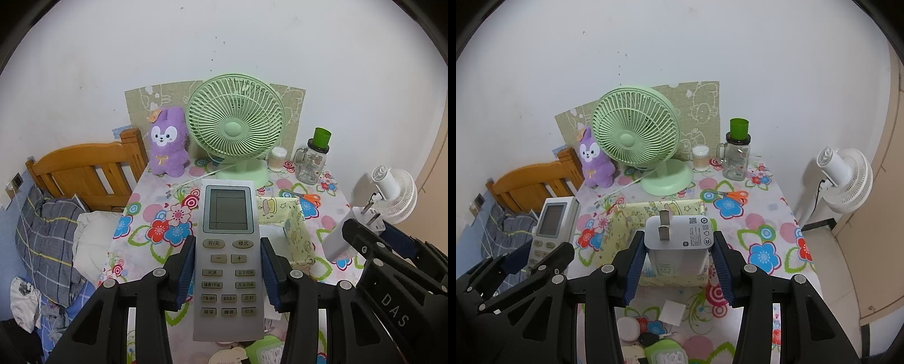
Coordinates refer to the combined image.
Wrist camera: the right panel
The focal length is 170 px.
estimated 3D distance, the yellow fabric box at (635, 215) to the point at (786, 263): 365 mm
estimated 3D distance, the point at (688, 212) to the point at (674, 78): 396 mm
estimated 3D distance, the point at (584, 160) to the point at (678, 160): 346 mm
